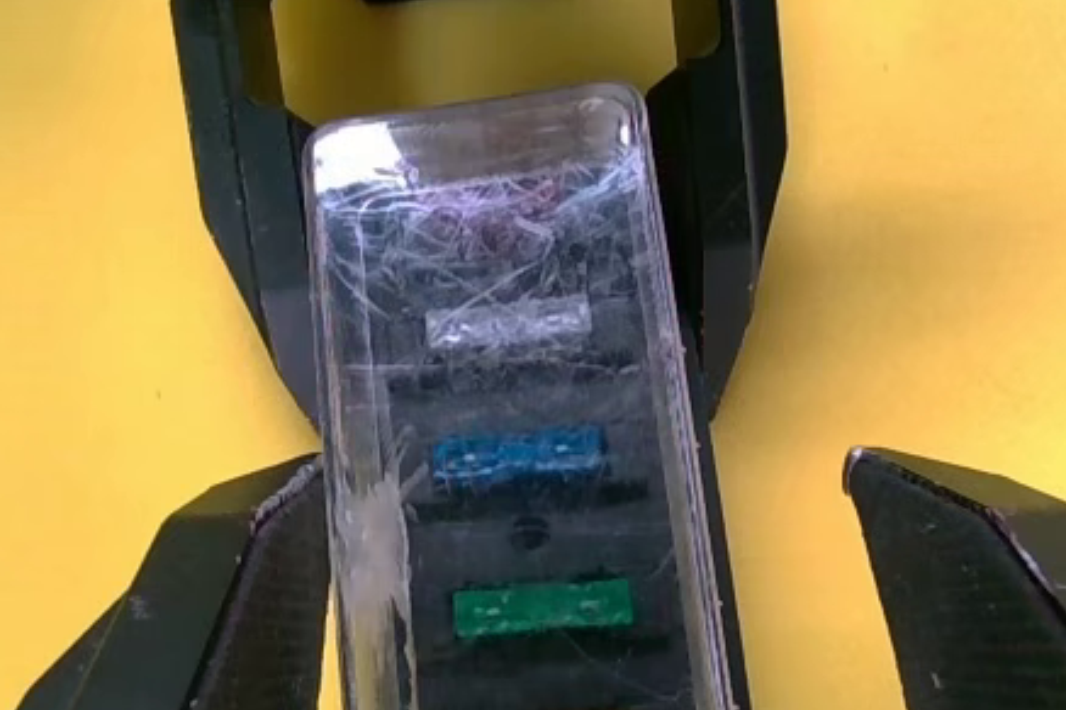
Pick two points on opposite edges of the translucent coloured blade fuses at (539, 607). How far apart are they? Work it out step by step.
Actual size ~ 2.0 cm
Edges: (455, 615), (632, 600)
Apparent size = sqrt((632 - 455)**2 + (615 - 600)**2) = 178 px
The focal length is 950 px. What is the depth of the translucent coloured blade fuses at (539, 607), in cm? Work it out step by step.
Distance = focal length * actual size / apparent size = 950 * 2.0 / 178 = 10.7 cm
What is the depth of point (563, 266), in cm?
11.2
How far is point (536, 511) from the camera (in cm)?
10.9
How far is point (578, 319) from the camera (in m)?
0.111
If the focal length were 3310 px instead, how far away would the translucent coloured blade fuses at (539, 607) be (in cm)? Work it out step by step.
Distance = focal length * actual size / apparent size = 3310 * 2.0 / 178 = 37.2 cm
